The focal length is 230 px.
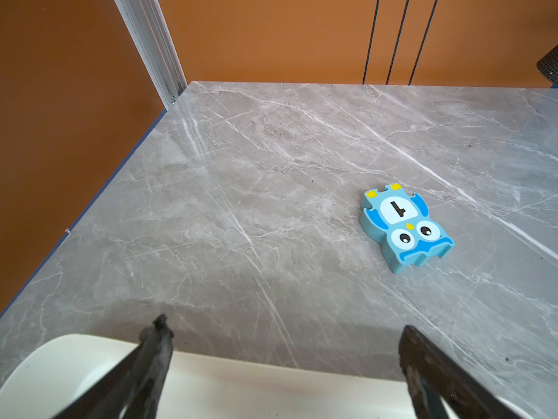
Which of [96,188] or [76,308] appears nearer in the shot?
[76,308]

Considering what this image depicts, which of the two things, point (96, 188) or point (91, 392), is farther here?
point (96, 188)

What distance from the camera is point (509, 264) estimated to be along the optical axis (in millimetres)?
179

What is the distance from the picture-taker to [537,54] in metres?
0.31

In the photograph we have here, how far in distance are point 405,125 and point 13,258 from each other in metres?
0.46

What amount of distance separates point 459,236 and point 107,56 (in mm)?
463

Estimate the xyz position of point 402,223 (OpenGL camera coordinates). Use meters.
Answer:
(0.102, -0.011, -0.189)

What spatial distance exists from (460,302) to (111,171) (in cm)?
42.9

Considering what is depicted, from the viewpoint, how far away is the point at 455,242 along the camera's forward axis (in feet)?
0.64

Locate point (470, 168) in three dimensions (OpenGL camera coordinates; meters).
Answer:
(0.204, 0.041, -0.240)

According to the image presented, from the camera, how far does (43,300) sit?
202 mm

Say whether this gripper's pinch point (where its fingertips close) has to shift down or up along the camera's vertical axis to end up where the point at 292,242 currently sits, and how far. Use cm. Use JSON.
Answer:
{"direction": "up", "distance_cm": 2.2}

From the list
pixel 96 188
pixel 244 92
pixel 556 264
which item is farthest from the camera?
pixel 244 92

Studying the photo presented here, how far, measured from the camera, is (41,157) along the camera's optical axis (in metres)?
0.27

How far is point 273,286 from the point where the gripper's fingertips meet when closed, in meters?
0.09

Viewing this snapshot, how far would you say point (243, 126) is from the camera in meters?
0.32

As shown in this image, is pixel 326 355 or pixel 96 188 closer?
pixel 326 355

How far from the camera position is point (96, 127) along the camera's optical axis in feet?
1.05

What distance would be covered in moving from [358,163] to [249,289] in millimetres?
172

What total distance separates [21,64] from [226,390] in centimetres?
34.2

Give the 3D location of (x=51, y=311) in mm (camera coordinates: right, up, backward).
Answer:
(-181, -77, -196)

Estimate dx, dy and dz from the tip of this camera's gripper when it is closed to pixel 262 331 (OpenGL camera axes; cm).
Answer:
(-1.5, -3.2, -7.4)

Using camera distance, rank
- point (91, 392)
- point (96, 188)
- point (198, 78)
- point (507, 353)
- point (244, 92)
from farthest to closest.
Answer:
point (198, 78) → point (244, 92) → point (96, 188) → point (507, 353) → point (91, 392)

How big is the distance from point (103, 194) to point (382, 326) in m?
0.30

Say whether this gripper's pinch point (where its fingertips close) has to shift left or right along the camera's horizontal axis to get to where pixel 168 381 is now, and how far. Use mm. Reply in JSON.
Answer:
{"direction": "left", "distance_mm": 76}

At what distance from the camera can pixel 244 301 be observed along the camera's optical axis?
0.18 m

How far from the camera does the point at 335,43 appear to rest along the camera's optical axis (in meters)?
0.35
